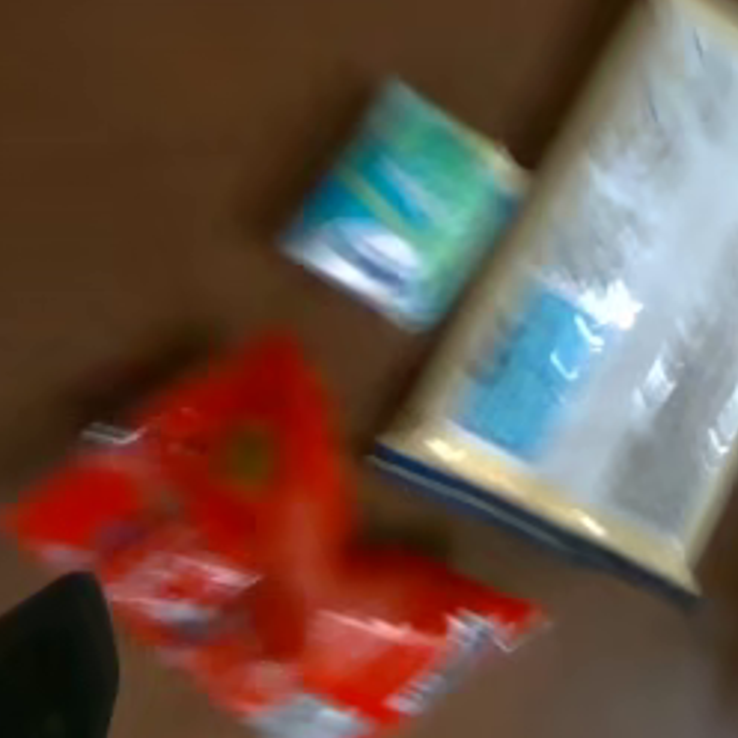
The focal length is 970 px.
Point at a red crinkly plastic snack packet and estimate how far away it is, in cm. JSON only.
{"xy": [325, 632], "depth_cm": 31.3}
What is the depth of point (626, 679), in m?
0.400
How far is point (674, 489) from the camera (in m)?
0.376
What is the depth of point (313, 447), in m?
0.323
